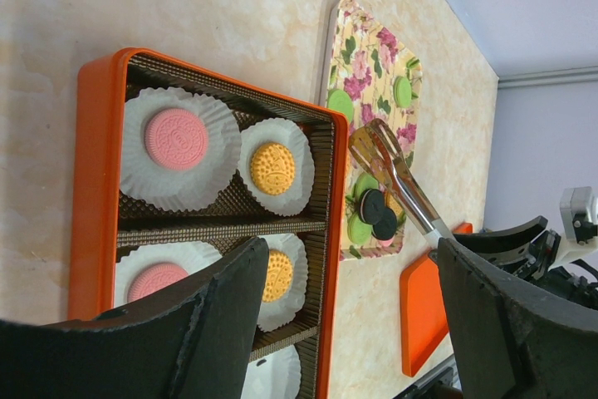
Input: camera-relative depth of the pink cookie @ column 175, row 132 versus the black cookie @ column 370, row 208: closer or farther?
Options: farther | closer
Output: closer
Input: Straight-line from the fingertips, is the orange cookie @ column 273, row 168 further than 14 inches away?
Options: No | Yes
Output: No
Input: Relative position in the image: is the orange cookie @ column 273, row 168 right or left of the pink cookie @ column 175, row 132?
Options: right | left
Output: right
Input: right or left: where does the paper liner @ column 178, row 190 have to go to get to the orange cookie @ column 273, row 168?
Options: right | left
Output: right
